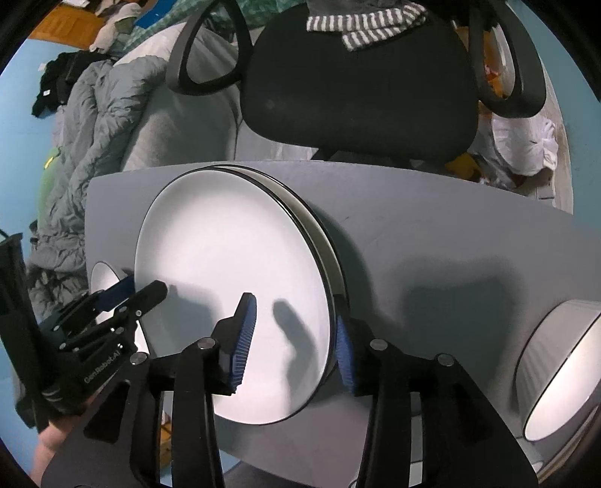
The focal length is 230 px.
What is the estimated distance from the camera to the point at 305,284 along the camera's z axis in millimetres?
125

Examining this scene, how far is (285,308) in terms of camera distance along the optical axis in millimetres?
143

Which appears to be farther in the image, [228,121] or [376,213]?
[228,121]

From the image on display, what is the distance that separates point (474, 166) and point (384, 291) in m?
0.575

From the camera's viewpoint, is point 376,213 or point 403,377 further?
point 376,213

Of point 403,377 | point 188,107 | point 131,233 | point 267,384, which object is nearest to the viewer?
point 403,377

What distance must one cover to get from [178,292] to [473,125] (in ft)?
1.555

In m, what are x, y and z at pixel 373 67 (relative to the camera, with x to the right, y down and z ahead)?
(0.145, -0.313, 0.303)

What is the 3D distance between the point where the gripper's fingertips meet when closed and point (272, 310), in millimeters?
27

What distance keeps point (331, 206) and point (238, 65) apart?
471 mm

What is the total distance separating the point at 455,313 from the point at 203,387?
146 mm

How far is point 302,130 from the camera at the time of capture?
382 mm

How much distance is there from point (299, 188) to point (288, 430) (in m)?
0.226

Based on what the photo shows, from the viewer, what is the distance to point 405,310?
13.1cm

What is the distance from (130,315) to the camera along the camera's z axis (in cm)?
12.9

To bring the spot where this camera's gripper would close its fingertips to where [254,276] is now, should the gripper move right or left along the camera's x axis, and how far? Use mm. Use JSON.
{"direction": "left", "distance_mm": 26}

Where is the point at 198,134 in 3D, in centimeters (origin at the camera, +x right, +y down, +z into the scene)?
(-35.2, -41.1, 75.8)

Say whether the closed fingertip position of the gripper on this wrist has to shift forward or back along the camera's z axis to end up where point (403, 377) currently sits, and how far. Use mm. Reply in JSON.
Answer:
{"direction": "back", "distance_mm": 71}

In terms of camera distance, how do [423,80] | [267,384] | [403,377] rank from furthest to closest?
1. [423,80]
2. [267,384]
3. [403,377]

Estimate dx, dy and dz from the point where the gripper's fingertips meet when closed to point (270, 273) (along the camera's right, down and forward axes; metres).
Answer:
(-0.015, -0.018, 0.015)

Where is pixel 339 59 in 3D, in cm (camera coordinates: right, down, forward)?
(8.7, -34.0, 32.3)

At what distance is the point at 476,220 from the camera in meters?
0.108

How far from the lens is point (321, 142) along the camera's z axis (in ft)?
1.261

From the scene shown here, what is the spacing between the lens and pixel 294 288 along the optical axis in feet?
0.438

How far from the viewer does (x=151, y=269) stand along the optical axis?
0.557 feet

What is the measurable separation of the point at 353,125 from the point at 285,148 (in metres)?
0.582

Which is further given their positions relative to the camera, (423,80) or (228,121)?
(228,121)
